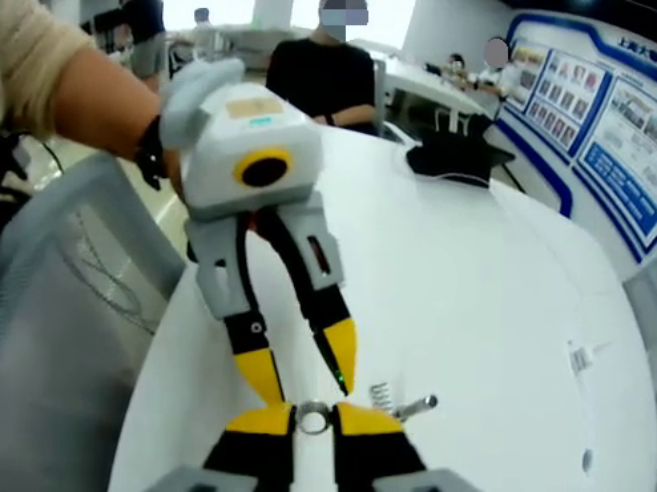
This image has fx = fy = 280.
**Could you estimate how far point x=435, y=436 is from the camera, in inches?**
It's about 8.2 inches away.

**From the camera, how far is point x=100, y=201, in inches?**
Maybe 7.4 inches.

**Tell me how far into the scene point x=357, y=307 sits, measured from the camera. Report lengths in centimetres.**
Depth: 29.7 centimetres.

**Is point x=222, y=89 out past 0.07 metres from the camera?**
yes

